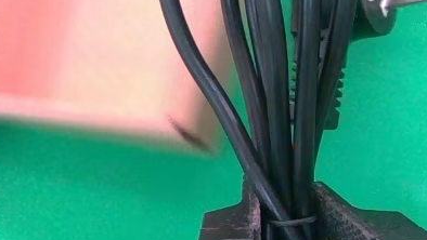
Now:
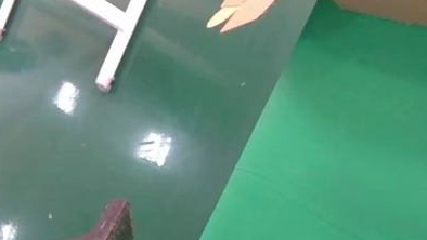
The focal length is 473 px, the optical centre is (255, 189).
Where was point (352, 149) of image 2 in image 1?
out of view
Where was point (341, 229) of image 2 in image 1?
out of view
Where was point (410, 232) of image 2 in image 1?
out of view
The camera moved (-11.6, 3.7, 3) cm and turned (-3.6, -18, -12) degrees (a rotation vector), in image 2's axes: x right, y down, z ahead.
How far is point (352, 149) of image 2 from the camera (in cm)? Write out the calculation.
Same point in image 1: out of view, so can't triangulate
Depth by eye ≈ 34.5 cm
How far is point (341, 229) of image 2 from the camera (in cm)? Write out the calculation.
Same point in image 1: out of view, so can't triangulate
Depth by eye ≈ 34.0 cm
